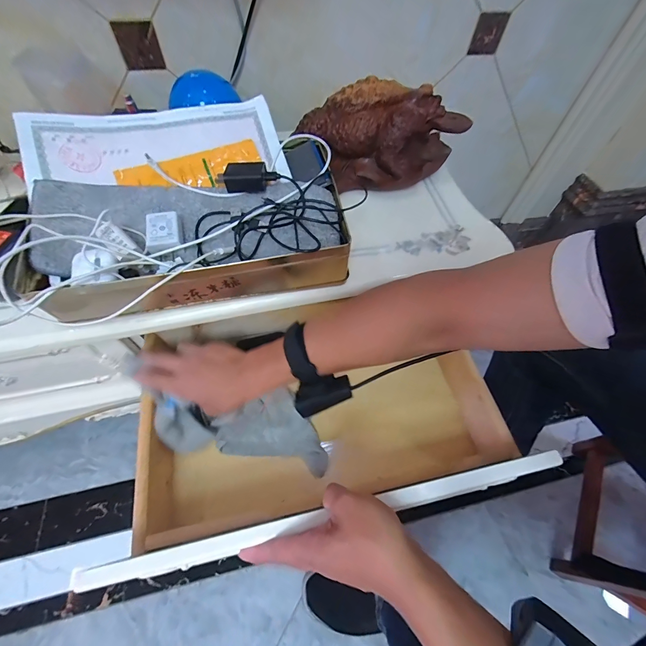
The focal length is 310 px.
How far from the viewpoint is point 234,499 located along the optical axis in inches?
16.98

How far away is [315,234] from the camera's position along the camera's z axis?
38.3 centimetres

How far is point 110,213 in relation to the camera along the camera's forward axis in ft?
1.18

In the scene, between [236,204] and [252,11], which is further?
[252,11]

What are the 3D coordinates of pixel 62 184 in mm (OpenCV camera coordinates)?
(-294, -156, 353)

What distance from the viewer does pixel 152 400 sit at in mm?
412

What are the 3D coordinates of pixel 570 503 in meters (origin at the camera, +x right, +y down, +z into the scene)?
(0.562, 0.410, 0.711)

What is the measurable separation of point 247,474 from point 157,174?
42.5 cm

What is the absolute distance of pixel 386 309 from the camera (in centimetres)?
29.3

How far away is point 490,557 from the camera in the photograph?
655 mm

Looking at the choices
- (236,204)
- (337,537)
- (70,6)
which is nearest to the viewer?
(337,537)

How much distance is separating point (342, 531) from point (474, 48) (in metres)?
0.81

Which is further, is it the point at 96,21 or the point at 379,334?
the point at 96,21

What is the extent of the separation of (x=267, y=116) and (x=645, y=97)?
38.91 inches

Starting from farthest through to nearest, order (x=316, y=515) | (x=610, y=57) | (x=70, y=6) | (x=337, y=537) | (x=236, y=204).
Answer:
(x=610, y=57)
(x=70, y=6)
(x=236, y=204)
(x=316, y=515)
(x=337, y=537)

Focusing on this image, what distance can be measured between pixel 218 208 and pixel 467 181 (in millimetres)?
805

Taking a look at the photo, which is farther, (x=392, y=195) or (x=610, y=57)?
(x=610, y=57)

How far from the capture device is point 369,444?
0.47 meters

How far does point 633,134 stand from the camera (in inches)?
33.58

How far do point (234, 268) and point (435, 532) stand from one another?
27.93 inches

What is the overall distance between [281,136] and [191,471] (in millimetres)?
596

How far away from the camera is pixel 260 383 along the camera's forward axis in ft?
1.20

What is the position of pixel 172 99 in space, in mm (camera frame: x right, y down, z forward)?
(-231, -342, 478)
